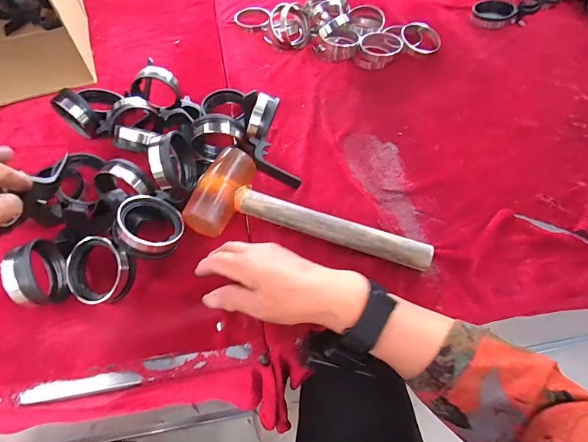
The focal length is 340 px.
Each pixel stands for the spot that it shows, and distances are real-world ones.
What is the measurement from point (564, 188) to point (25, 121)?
81.2 centimetres

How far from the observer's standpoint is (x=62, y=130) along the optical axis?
0.54m

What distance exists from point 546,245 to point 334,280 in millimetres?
266

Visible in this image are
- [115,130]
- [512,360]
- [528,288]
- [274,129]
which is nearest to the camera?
[512,360]

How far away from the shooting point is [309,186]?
1.459 feet

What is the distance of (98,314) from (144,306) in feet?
0.16

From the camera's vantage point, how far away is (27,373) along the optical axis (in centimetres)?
32.6

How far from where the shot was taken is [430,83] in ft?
1.87

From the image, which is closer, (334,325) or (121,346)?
(334,325)

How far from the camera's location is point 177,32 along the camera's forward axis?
2.253 ft

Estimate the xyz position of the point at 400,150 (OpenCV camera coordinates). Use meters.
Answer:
(0.148, -0.098, 0.492)

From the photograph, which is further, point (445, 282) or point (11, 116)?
point (11, 116)

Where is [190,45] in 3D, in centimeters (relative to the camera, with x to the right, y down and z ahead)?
(-20.4, -34.0, 66.7)

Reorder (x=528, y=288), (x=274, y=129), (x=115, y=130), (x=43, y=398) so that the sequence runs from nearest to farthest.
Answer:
1. (x=43, y=398)
2. (x=528, y=288)
3. (x=115, y=130)
4. (x=274, y=129)

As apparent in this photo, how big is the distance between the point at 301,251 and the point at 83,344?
0.26 m

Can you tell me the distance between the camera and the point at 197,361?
336 millimetres

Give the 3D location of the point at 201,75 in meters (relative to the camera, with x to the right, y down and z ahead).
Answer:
(-0.174, -0.267, 0.634)

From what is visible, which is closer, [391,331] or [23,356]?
[391,331]

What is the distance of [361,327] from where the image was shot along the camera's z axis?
286 mm

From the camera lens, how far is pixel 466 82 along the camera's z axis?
1.811ft

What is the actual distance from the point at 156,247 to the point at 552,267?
0.43m

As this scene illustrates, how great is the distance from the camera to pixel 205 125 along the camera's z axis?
1.438ft

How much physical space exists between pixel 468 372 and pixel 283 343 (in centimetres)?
17.0
